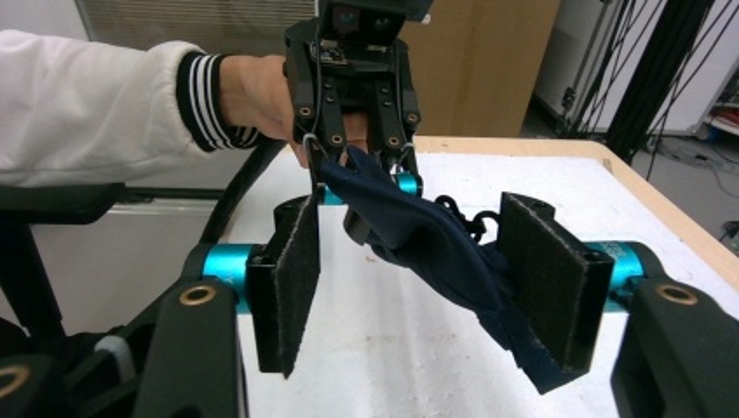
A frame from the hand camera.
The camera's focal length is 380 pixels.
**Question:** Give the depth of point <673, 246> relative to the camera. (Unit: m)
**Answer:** Around 0.42 m.

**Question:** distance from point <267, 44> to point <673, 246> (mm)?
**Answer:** Around 2305 mm.

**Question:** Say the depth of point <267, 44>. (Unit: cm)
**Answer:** Around 225 cm.

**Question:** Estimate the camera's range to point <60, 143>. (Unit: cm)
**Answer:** Around 32 cm.

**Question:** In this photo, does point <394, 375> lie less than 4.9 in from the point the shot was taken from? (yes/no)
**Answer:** No.

